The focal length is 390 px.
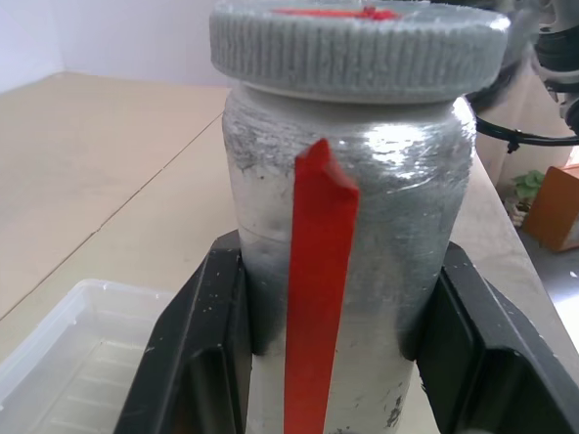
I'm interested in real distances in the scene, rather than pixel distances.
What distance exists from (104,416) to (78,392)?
2.1 centimetres

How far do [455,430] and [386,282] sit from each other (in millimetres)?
33

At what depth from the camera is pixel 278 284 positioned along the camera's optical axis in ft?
0.227

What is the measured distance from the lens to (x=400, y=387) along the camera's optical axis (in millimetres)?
87

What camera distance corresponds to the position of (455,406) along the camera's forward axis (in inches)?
2.71

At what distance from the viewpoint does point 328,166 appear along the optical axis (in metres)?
0.056

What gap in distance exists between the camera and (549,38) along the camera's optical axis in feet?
0.860

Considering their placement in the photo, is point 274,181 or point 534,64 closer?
point 274,181

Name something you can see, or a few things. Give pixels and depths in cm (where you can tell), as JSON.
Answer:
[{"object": "jar", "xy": [347, 226], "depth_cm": 5.8}, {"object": "lid", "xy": [357, 41]}]

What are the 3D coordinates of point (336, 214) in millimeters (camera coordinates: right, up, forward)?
(7, 0, 58)

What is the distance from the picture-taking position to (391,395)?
0.085m

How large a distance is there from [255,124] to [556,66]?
30.4 cm

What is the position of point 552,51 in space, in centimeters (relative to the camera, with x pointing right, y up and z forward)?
(18.4, 11.6, 26.7)

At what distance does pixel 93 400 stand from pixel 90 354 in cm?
2.5

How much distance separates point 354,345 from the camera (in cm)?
7.0

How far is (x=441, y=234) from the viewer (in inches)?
2.57
